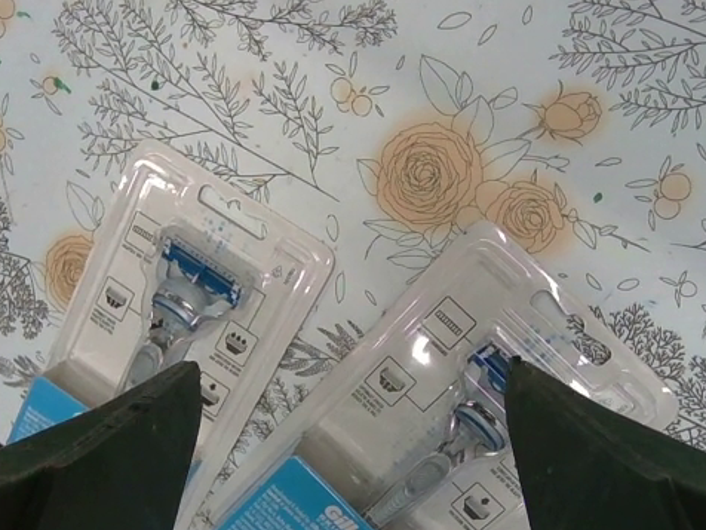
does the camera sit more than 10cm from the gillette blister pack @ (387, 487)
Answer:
Yes.
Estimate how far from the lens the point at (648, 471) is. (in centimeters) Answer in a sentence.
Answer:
The estimated depth of the point at (648, 471) from the camera is 7.7cm.
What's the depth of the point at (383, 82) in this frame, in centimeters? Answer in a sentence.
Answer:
Seen from the camera, the point at (383, 82) lies at a depth of 23.1cm.
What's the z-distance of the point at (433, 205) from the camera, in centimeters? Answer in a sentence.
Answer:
From where the picture was taken, the point at (433, 205) is about 22.9cm away.
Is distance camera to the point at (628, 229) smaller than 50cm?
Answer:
Yes.
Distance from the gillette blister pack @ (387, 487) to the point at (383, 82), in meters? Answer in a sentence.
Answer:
The direct distance between the point at (383, 82) and the gillette blister pack @ (387, 487) works out to 0.166m.
